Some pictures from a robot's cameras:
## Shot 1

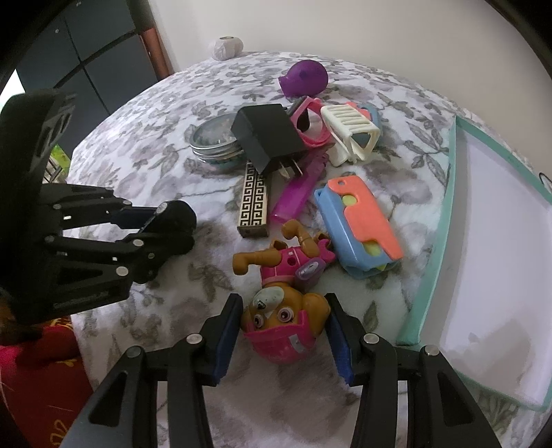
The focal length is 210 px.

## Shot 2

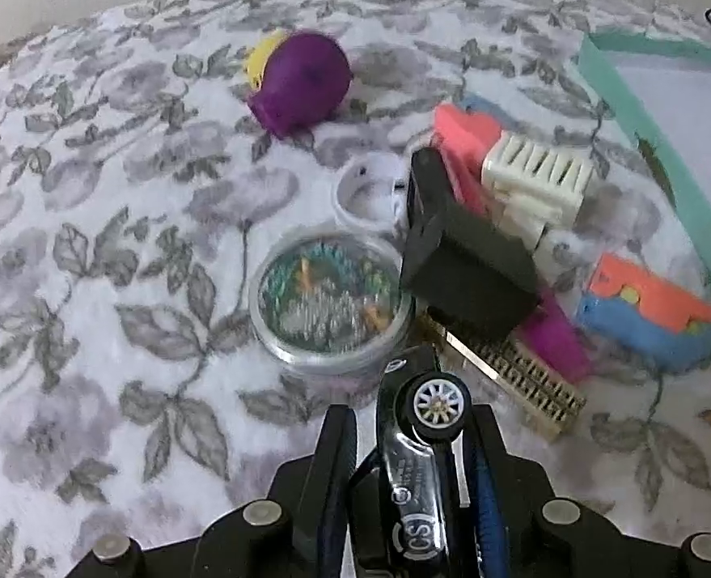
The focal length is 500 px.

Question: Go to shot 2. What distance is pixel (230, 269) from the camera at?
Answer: 9.9 inches.

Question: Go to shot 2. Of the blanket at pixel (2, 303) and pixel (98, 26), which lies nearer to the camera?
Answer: The blanket at pixel (2, 303).

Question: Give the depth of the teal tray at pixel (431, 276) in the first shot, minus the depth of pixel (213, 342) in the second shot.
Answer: -5.1 inches.

